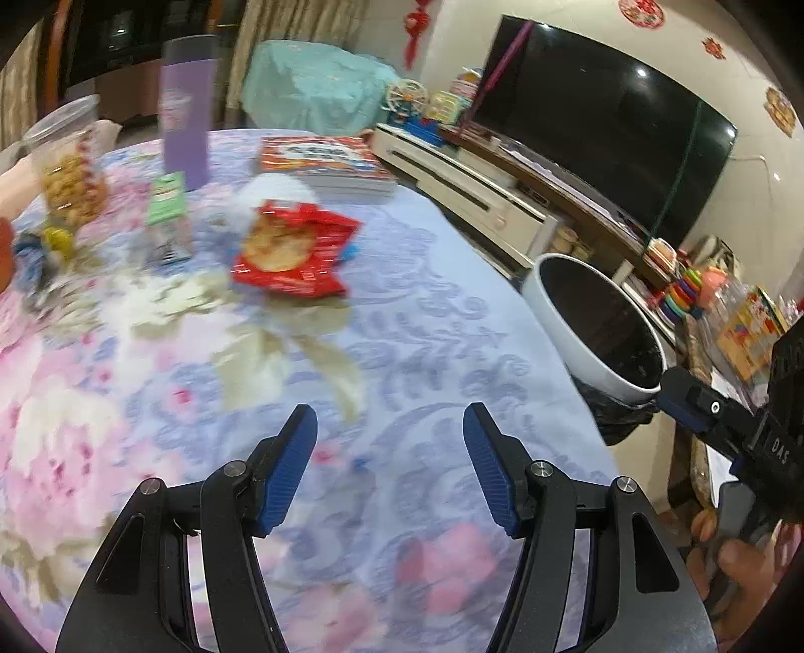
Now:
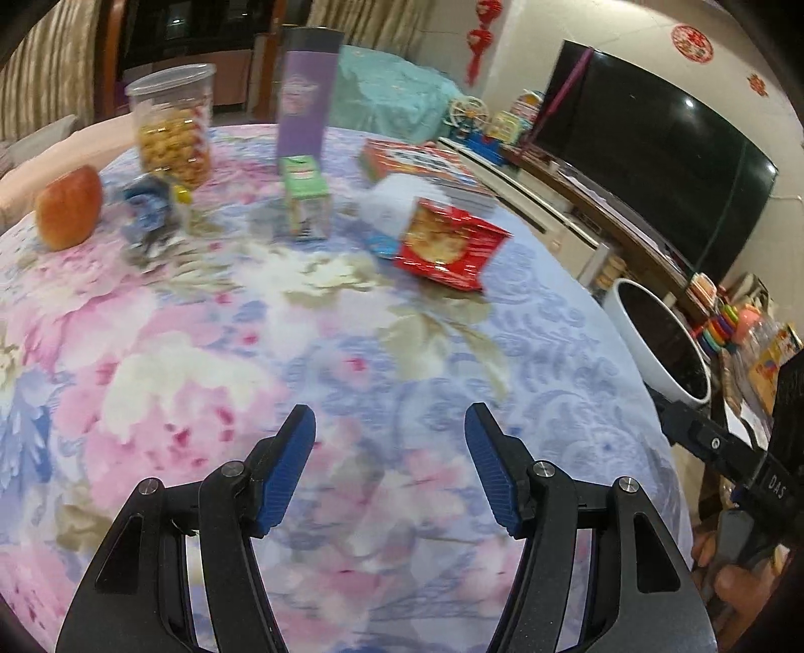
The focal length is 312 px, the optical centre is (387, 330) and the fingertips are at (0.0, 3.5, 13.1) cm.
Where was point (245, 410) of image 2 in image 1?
[100, 445]
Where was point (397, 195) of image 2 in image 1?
[252, 200]
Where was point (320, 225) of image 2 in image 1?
[182, 245]
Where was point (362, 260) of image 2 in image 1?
[216, 277]
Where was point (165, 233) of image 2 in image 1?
[48, 280]
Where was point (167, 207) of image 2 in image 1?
[43, 257]
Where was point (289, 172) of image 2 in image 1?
[155, 194]
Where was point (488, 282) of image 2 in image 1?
[356, 280]
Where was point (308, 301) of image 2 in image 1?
[152, 332]
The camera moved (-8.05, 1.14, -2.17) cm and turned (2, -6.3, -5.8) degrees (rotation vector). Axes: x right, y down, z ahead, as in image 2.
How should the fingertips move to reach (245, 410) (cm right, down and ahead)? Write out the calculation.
In image 1: (100, 445)
Lens distortion: too large to triangulate
Depth: about 14.3 cm
Right of the camera: about -7.2 cm
Down from the camera: about 4.1 cm
From the fingertips = (right, down, depth) - fingertips = (-7.2, 4.1, 14.3) - (0.0, 3.5, 13.1) = (-7.2, 0.6, 1.2) cm
Between the fingers? no
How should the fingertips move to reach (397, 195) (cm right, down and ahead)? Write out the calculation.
In image 1: (252, 200)
Lens distortion: too large to triangulate
Depth: about 25.2 cm
Right of the camera: about 0.9 cm
Down from the camera: about -11.7 cm
From the fingertips = (right, down, depth) - fingertips = (0.9, -11.7, 25.2) - (0.0, 3.5, 13.1) = (0.9, -15.2, 12.1) cm
Between the fingers? no
